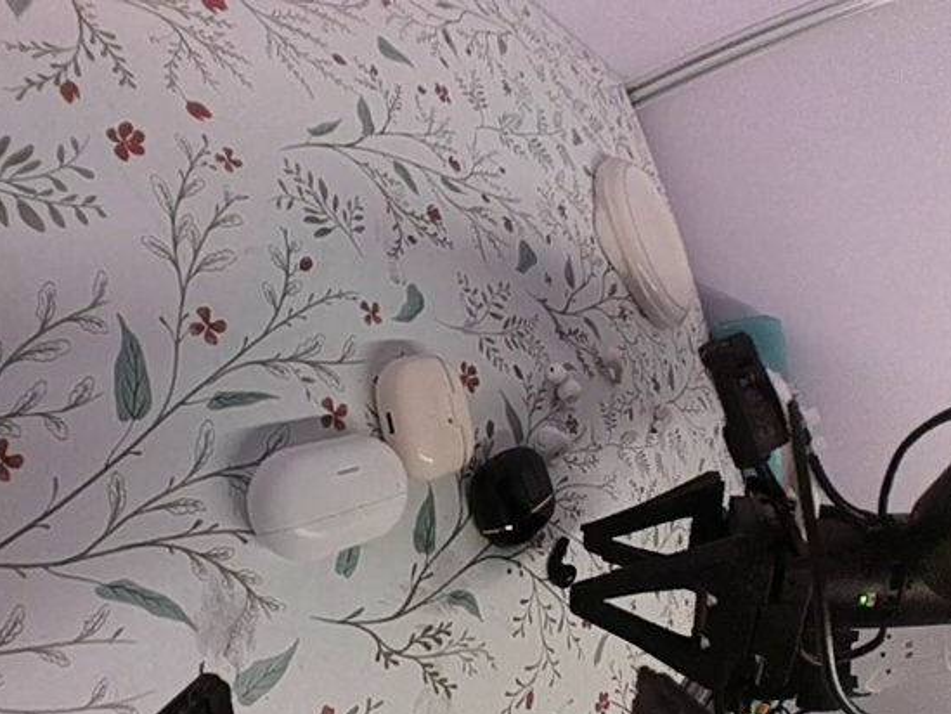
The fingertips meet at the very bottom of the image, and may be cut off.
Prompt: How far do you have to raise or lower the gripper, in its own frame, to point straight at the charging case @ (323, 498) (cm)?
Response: 2.2 centimeters down.

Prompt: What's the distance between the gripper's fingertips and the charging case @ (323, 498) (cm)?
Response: About 10.7 centimeters.

